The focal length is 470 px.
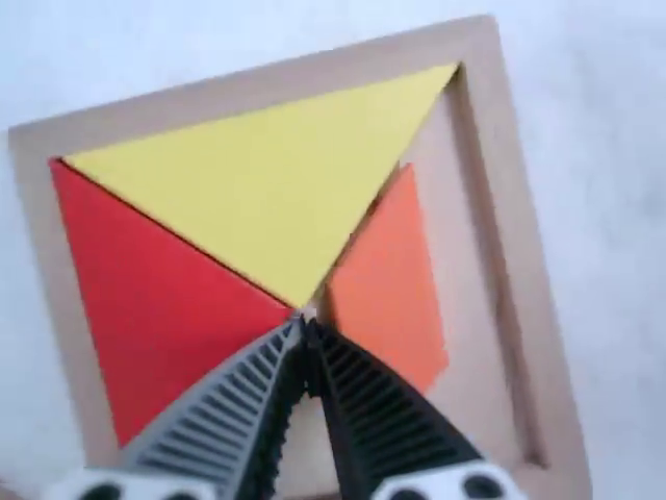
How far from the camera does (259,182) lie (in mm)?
116

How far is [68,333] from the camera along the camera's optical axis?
123 millimetres

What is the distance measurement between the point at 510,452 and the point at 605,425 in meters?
0.03

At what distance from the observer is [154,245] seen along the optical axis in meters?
0.12

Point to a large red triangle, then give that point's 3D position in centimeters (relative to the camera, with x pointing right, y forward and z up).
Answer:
(146, 280), at (-4.7, 11.8, -0.7)

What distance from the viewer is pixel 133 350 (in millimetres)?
119

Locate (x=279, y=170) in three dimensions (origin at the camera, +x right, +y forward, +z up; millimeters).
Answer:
(-13, 116, 20)

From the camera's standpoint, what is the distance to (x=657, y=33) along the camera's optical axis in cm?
11.5

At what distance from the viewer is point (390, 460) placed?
8.1 centimetres

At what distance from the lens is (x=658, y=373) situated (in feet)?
0.39

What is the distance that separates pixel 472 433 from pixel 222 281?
7.5cm

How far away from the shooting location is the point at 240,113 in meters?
0.12

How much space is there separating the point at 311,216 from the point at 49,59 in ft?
0.26

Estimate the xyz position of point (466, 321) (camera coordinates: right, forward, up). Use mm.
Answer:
(34, 120, -18)

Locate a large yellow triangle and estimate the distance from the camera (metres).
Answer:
[270,178], 0.116 metres

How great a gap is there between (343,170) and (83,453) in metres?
0.10
